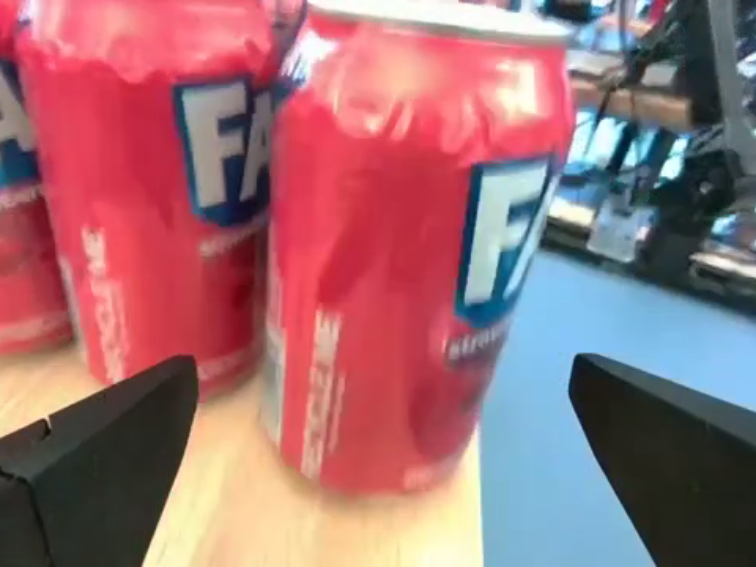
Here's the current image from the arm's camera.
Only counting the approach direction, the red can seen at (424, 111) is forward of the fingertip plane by 2.7 centimetres.
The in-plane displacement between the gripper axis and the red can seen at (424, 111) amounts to 1.0 centimetres right and 5.4 centimetres up.
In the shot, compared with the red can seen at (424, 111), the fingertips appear lower.
